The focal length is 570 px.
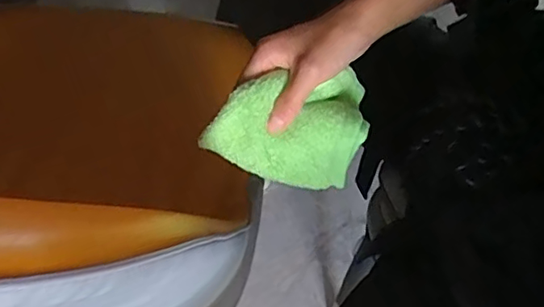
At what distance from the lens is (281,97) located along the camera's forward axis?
0.442 meters

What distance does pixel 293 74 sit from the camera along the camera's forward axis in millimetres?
445

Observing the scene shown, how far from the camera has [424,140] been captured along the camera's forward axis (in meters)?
0.486

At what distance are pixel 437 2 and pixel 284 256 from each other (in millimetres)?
695

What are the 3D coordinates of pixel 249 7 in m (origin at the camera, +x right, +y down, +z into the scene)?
(-0.032, -0.211, 0.823)

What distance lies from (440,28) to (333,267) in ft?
1.893

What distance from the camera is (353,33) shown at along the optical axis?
43.7 centimetres

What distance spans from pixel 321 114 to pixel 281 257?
65.3 cm

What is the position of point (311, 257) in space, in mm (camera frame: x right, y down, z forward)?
(76, 198, 1082)

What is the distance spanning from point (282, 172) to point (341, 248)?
650mm

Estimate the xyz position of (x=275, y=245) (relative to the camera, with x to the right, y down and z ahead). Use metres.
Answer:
(0.007, 0.174, 1.076)

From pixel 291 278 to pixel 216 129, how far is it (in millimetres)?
666

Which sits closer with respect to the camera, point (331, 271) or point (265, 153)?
point (265, 153)

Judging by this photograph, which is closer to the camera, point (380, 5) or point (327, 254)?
point (380, 5)

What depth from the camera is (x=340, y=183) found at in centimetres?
47.6

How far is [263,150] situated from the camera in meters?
0.453

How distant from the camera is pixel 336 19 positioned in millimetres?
439

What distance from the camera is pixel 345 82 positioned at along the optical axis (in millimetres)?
491

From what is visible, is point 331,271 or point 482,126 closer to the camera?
point 482,126

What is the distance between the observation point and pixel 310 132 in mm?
459

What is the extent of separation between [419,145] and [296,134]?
0.115 m
